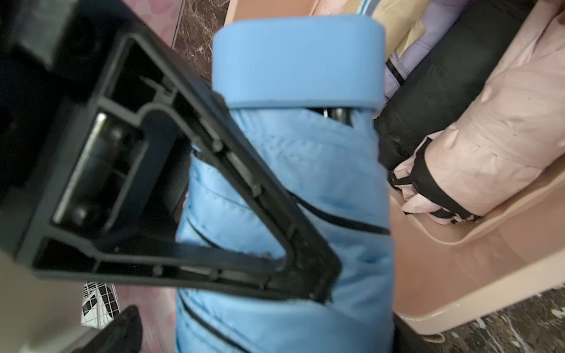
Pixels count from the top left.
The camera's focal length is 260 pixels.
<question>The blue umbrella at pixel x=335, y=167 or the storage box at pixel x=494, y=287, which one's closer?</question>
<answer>the blue umbrella</answer>
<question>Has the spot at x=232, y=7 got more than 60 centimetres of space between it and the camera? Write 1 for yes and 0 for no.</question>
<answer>0</answer>
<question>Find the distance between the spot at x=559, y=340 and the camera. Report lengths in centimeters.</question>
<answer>26.2 centimetres</answer>
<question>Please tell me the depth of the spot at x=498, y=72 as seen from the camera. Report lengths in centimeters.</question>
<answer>19.4 centimetres</answer>
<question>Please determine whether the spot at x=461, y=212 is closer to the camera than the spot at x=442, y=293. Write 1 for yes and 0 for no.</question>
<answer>0</answer>
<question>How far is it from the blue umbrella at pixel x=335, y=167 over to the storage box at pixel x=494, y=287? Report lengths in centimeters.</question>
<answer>14.1 centimetres</answer>
